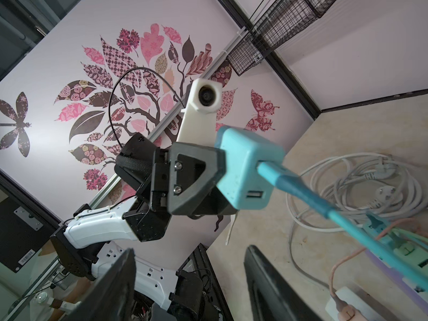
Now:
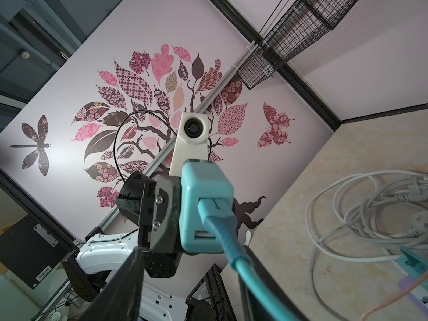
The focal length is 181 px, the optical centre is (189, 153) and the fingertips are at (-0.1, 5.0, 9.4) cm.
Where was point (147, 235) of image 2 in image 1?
[161, 200]
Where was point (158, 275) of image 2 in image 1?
[147, 237]
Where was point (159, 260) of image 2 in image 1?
[150, 222]
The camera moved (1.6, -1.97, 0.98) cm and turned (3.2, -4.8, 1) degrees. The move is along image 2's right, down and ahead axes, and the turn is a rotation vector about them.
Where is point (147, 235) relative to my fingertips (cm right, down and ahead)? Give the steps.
In image 1: (161, 200)
Lens distortion: small, but non-square pixels can throw off triangulation
Depth ≈ 18.3 cm
Right of the camera ≈ -4.2 cm
Down from the camera ≈ 7.8 cm
Offset = (right, down, depth) - fingertips = (-4.2, 7.8, 18.3) - (-0.1, 5.0, 9.4) = (-4.1, 2.8, 8.9) cm
Would closing now pinch that exact spot? no
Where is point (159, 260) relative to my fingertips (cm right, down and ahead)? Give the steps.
In image 1: (150, 222)
Lens distortion: small, but non-square pixels can throw off triangulation
Depth ≈ 27.4 cm
Right of the camera ≈ -4.7 cm
Down from the camera ≈ 15.3 cm
Offset = (right, down, depth) - fingertips = (-4.7, 15.3, 27.4) - (-0.1, 5.0, 9.4) = (-4.6, 10.3, 18.0) cm
Would closing now pinch that exact spot? no
